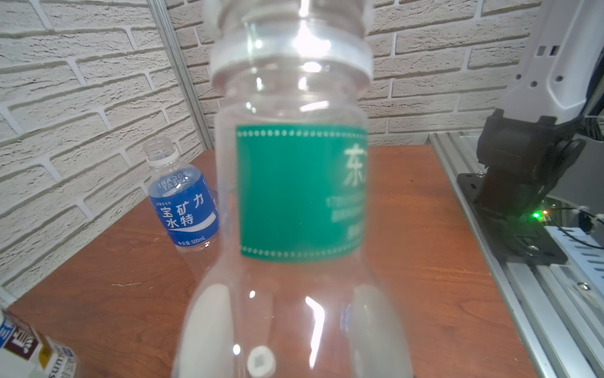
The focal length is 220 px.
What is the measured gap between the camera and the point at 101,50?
0.492 meters

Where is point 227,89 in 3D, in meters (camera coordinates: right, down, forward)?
(-0.022, -0.027, 0.065)

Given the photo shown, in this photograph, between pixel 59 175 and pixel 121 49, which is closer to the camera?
pixel 59 175

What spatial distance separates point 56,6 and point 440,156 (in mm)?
843

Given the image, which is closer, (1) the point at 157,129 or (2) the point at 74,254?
(2) the point at 74,254

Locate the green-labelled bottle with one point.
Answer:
(299, 195)

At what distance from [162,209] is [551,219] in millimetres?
533

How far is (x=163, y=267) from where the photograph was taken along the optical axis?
0.364m

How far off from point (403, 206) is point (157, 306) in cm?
42.8

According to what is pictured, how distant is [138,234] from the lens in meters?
0.443

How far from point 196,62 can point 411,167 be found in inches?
26.43

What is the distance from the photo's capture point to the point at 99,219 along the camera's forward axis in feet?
1.617

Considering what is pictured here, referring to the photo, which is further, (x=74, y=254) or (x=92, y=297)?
(x=74, y=254)

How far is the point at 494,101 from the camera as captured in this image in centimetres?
54.4

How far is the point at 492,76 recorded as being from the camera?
0.520 meters

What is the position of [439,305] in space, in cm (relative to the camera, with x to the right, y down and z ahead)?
(16.2, 12.9, 26.3)

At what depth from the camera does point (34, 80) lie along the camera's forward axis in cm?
39.3

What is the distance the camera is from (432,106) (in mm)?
578
